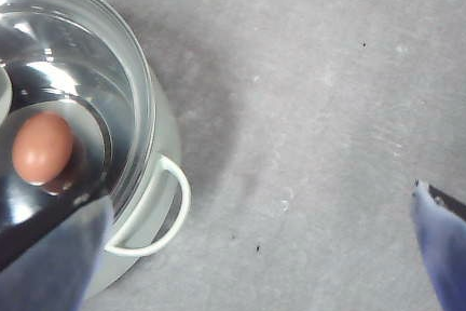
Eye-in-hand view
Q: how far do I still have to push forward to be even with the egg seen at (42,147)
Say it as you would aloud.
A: Nine inches
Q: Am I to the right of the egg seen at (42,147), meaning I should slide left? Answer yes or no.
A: Yes
